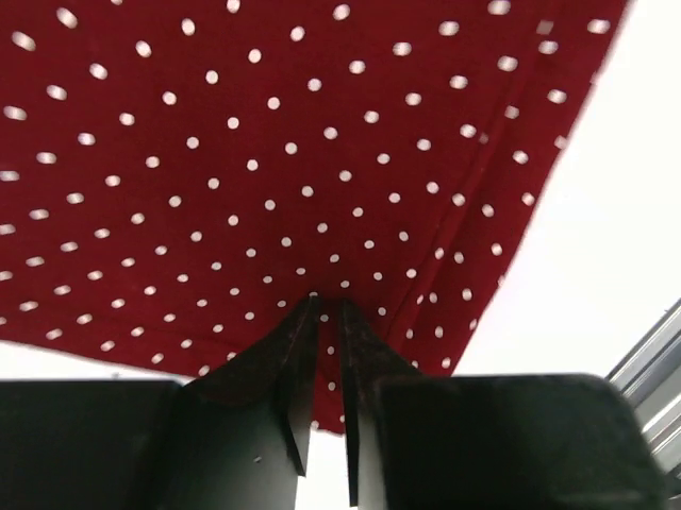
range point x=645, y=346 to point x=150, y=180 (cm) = 21
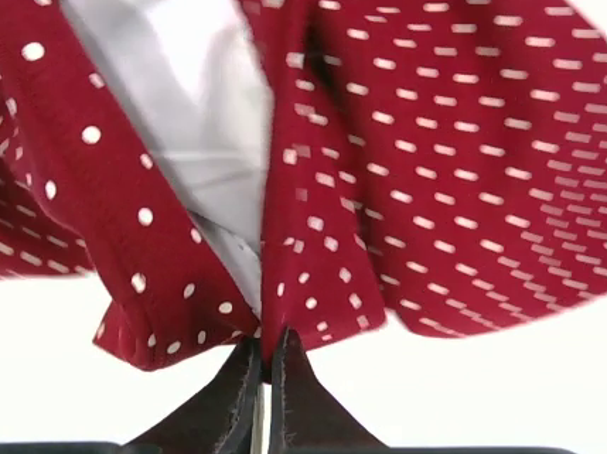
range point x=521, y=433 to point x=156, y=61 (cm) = 25
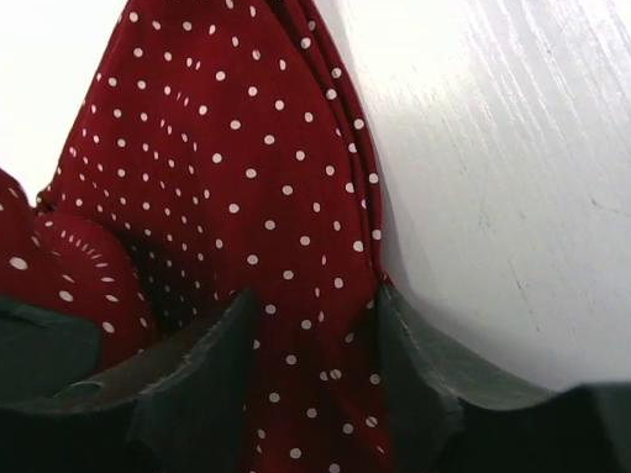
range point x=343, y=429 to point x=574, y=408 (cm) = 12
